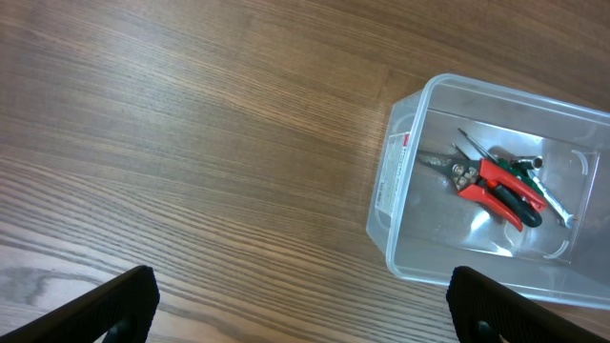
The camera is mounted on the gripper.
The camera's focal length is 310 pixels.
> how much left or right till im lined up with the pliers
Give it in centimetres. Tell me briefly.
About 20 cm to the right.
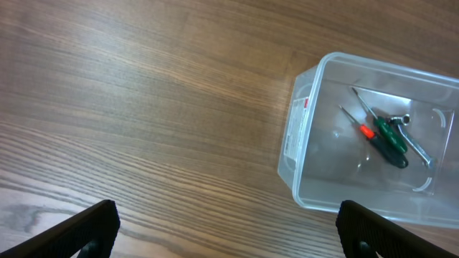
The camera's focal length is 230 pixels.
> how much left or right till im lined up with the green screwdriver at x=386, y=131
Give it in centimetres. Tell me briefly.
About 25 cm to the right.
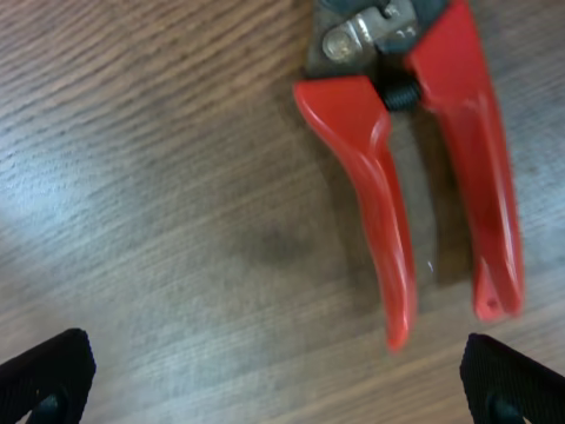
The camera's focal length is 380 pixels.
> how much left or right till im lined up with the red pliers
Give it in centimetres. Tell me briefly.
About 4 cm to the right.
